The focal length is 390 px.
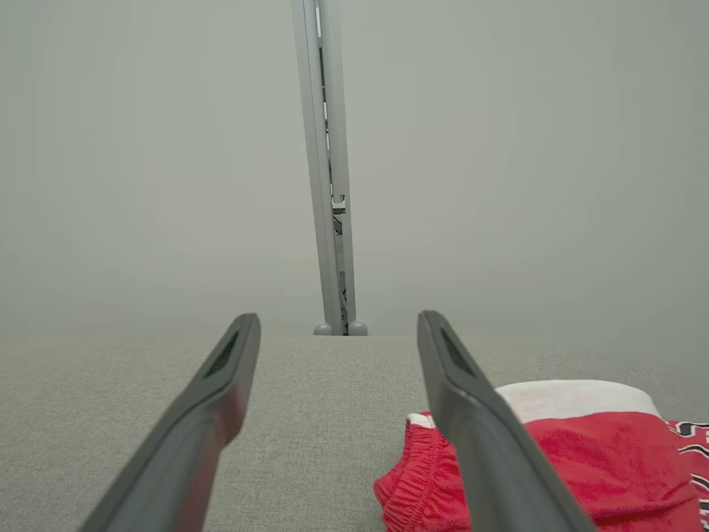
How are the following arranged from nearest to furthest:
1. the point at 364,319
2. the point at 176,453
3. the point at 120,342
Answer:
the point at 176,453
the point at 120,342
the point at 364,319

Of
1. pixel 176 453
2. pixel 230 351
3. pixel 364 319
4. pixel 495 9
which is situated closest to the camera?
pixel 176 453

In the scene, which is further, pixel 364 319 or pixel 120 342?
pixel 364 319

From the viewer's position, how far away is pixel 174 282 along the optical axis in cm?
79.3

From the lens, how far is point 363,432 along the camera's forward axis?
316 mm

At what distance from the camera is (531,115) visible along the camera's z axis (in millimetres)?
649

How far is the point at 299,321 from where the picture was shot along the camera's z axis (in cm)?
80.4

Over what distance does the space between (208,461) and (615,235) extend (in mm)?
794

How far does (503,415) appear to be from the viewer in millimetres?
71

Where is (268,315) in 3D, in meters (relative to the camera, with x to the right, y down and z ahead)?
(-0.179, 0.103, 0.798)

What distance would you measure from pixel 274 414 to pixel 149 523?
0.308 meters

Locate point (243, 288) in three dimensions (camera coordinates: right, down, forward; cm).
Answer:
(-22.8, 4.6, 78.5)

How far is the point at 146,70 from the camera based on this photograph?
2.184ft

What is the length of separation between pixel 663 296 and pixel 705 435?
1.815ft

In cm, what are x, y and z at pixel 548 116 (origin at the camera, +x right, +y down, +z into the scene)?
(30.8, -23.8, 64.7)

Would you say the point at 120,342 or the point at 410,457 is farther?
the point at 120,342

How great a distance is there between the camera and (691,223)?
675 millimetres

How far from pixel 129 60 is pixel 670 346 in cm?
111.7

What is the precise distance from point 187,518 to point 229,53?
731 mm

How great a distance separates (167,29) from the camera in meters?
0.643

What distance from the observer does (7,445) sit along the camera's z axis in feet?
1.021

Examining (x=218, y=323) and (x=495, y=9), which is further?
(x=218, y=323)

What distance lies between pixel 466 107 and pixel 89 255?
78.7 centimetres
